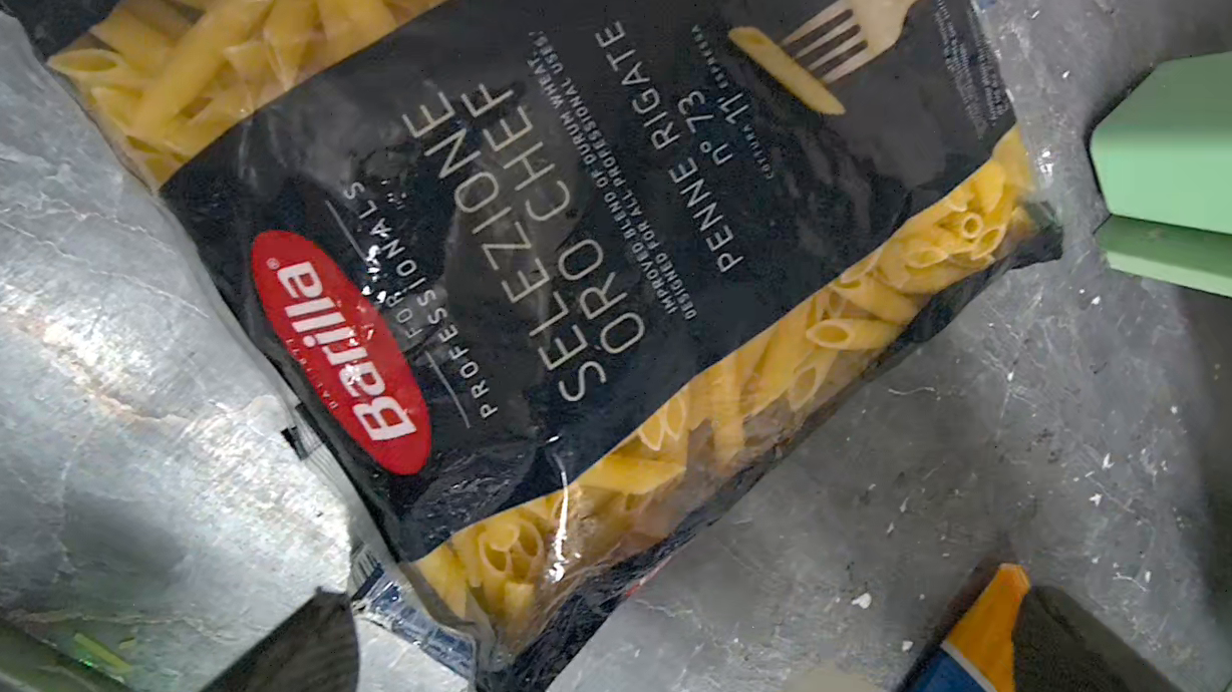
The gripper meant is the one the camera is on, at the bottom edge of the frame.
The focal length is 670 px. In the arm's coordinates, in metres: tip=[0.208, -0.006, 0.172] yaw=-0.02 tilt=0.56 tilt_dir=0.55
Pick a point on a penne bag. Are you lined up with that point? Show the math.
Penne bag: pixel (573, 183)
Spot straight below the gripper: (524, 416)
Gap right in the picture ≈ 0.016 m
Gap up in the picture ≈ 0.053 m
Picture right, in the arm's axes = (cos(yaw), sin(yaw)) = (cos(-0.02), sin(-0.02)) = (1.000, -0.020)
Picture up, in the arm's axes = (-sin(yaw), cos(yaw)) = (0.020, 1.000)
Move = gap right * picture right + gap up * picture up = 0.016 * (1.000, -0.020) + 0.053 * (0.020, 1.000) = (0.017, 0.053) m
Target = tip + move = (0.208, -0.006) + (0.017, 0.053) = (0.225, 0.047) m
Length of the move = sqrt(0.017^2 + 0.053^2) = 0.056 m
Lined up (within 0.02 m)? 0.056 >= 0.02, so no
